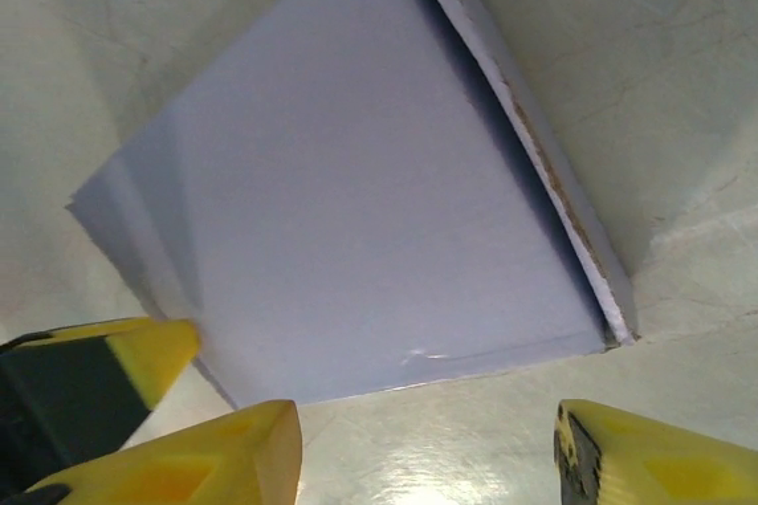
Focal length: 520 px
Given the gripper's current pointing direction, how far ahead of the fingertips is the paper box at pixel [354, 199] (centimetres)? Roughly is fine. Spell it out. -> Eight centimetres.
The paper box at pixel [354, 199]: how far above or below the gripper axis, as the wrist camera sees it (centimetres)? Roughly is fine. Spell it out. -> One centimetre up.
do i go right to grab the paper box at pixel [354, 199]? -> No.
